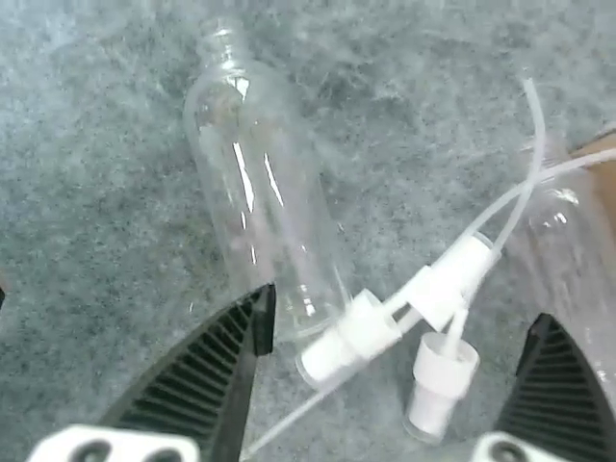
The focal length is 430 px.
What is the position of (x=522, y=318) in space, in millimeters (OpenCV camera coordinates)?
(94, 40, 200)

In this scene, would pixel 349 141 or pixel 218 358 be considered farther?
pixel 349 141

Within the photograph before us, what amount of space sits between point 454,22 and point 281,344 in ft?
0.54

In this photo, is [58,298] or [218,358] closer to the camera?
[218,358]

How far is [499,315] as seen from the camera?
0.20 metres

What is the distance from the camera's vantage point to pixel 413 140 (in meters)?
0.19

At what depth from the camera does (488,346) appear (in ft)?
0.65

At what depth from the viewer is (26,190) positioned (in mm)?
179

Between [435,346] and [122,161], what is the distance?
154 mm

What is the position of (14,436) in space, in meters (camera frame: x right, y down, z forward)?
(-0.127, 0.086, 0.180)

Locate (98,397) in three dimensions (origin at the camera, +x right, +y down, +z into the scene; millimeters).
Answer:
(-92, 70, 183)

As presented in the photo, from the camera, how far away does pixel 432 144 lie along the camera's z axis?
19.5 cm

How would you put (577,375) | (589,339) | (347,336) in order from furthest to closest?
(589,339), (347,336), (577,375)

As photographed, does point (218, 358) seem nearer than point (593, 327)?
Yes

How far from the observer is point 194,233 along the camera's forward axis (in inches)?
7.27

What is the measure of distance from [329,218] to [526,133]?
99 millimetres

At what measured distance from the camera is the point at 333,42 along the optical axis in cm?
19.0

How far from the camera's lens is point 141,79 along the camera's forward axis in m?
0.18

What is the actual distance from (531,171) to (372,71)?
8.6cm

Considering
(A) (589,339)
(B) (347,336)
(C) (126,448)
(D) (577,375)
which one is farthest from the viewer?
(A) (589,339)

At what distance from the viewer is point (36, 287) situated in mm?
180

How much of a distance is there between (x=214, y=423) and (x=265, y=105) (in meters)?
0.14

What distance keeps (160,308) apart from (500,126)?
17.1cm
